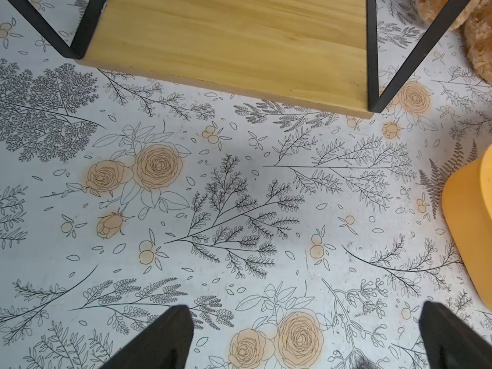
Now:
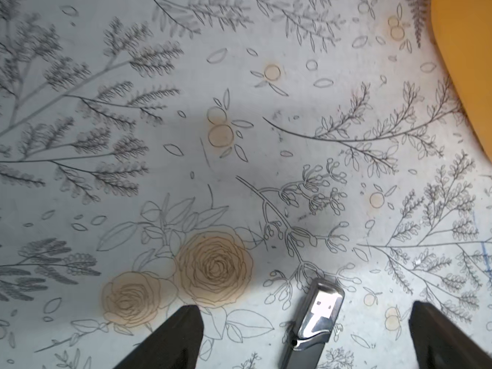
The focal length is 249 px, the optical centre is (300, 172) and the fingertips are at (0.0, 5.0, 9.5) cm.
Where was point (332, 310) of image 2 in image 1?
out of view
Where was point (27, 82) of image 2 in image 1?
[226, 204]
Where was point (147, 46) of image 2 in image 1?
[287, 195]
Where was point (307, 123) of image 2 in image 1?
[366, 253]
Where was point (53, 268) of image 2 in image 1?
[209, 316]
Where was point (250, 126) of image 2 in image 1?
[333, 248]
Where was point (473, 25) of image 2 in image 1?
[464, 220]
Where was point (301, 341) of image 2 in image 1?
out of view
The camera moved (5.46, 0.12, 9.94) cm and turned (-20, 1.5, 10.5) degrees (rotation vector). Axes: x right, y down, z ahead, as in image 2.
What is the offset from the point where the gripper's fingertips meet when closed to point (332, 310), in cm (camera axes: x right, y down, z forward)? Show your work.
Same point in image 1: out of view, so can't triangulate
Depth ≈ 13.5 cm
Right of the camera ≈ 1.7 cm
Down from the camera ≈ 7.0 cm
Offset = (right, down, depth) - fingertips = (1.7, 7.0, 13.5) - (0.0, 5.0, 9.5) = (1.7, 2.0, 4.0) cm
If I closed now, would that point be between the fingertips? no
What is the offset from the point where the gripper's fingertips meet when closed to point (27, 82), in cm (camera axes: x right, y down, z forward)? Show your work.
Same point in image 1: (226, 204)
Lens distortion: small
Corrected for the turn = (226, 204) rotated by (20, -1.5, -10.5) degrees = (217, 130)
Shift in x = 217 - 27 = 190 px
Pixels from centre = 217 - 300 = -83 px
Depth = (focal length · move right - pixels from centre · move ahead) / shift = (249 · 5.46 - (-83) · 9.94) / 190 = (1359.54 - (-825.02)) / 190 = 2184.56 / 190 = 11.5 cm
Right of the camera ≈ -12.6 cm
Down from the camera ≈ -3.9 cm
Offset = (right, down, depth) - fingertips = (-12.6, -3.9, 11.5) - (0.0, 5.0, 9.5) = (-12.6, -8.9, 2.0) cm
If I closed now, would that point be between the fingertips? no
